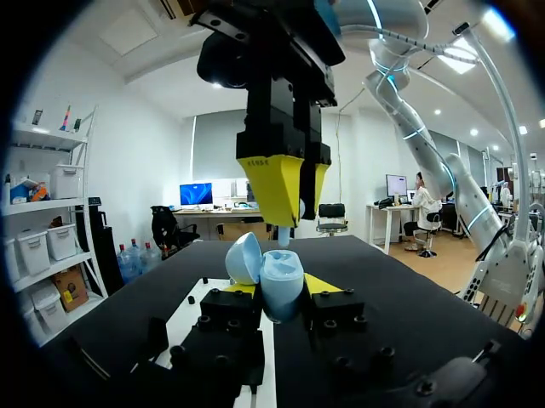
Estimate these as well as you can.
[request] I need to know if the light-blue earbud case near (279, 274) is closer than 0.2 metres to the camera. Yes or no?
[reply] yes
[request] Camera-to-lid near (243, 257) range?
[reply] 0.09 metres
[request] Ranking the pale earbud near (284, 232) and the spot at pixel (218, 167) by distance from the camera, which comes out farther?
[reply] the spot at pixel (218, 167)
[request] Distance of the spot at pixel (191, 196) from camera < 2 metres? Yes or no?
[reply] no
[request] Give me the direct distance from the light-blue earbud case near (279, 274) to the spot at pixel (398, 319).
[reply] 0.24 metres
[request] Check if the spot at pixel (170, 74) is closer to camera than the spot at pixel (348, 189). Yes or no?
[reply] yes
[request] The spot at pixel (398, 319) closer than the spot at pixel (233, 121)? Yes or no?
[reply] yes
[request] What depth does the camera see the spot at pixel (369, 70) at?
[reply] 1.55 metres
